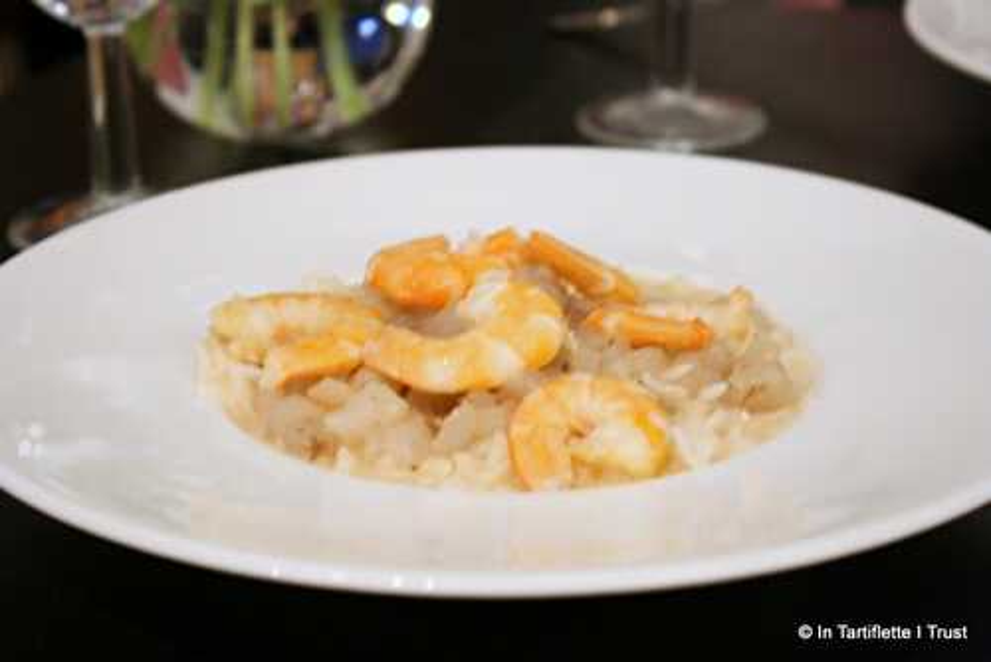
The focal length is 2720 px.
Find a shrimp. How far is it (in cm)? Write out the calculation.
Position in the image: (480, 347)
Edge pixels: (371, 367), (563, 314)
Size in pixels = sqrt((563 - 371)**2 + (367 - 314)**2) = 199 px
Physical size ~ 5.0 cm
Depth = focal length * physical size / size in pixels = 2720 * 5.0 / 199 = 68.3 cm
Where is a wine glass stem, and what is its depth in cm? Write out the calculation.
Position in the image: (111, 115)
Edge pixels: (104, 30), (115, 197)
Size in pixels = sqrt((115 - 104)**2 + (197 - 30)**2) = 167 px
Physical size ~ 5.8 cm
Depth = focal length * physical size / size in pixels = 2720 * 5.8 / 167 = 94.5 cm
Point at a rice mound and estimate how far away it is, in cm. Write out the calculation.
Position in the image: (480, 421)
Edge pixels: (230, 415), (813, 367)
Size in pixels = sqrt((813 - 230)**2 + (415 - 367)**2) = 585 px
Physical size ~ 14.9 cm
Depth = focal length * physical size / size in pixels = 2720 * 14.9 / 585 = 69.3 cm
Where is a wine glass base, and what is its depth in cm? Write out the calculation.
Position in the image: (672, 121)
Edge pixels: (577, 119), (766, 121)
Size in pixels = sqrt((766 - 577)**2 + (121 - 119)**2) = 189 px
Physical size ~ 7.1 cm
Depth = focal length * physical size / size in pixels = 2720 * 7.1 / 189 = 102.2 cm
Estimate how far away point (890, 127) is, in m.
1.002
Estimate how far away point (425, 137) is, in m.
0.999
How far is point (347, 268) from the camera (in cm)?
78.7
